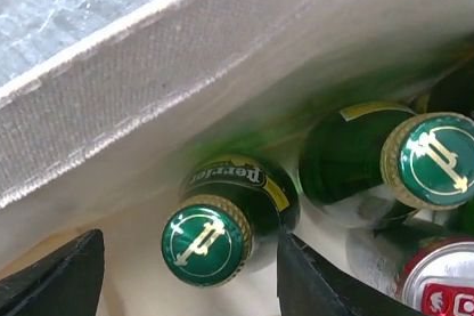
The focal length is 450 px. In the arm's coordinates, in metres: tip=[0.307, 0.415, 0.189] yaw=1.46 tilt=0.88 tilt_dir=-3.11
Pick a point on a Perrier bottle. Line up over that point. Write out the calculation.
Perrier bottle: at (223, 226)
Spot straight below the gripper: (187, 240)
Error right in the image ≈ 0.014 m
Error up in the image ≈ 0.006 m
Image right, in the arm's axes = (cos(yaw), sin(yaw)) = (cos(1.46), sin(1.46)) = (0.111, 0.994)
Image up, in the arm's axes = (-sin(yaw), cos(yaw)) = (-0.994, 0.111)
Move = error right * image right + error up * image up = 0.014 * (0.111, 0.994) + 0.006 * (-0.994, 0.111) = (-0.004, 0.015) m
New position = tip + move = (0.307, 0.415) + (-0.004, 0.015) = (0.303, 0.430) m
Distance to move = sqrt((-0.004)^2 + 0.015^2) = 0.016 m
Lined up before moving (within 0.02 m)? 0.016 < 0.02, so yes
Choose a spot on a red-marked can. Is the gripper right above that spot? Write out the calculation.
Red-marked can: at (464, 281)
Spot straight below the gripper: (187, 240)
Error right in the image ≈ 0.101 m
Error up in the image ≈ -0.020 m
Image right, in the arm's axes = (cos(yaw), sin(yaw)) = (cos(1.46), sin(1.46)) = (0.111, 0.994)
Image up, in the arm's axes = (-sin(yaw), cos(yaw)) = (-0.994, 0.111)
Move = error right * image right + error up * image up = 0.101 * (0.111, 0.994) + (-0.020) * (-0.994, 0.111) = (0.031, 0.098) m
New position = tip + move = (0.307, 0.415) + (0.031, 0.098) = (0.338, 0.513) m
Distance to move = sqrt(0.031^2 + 0.098^2) = 0.103 m
Lined up (within 0.02 m)? 0.103 >= 0.02, so no
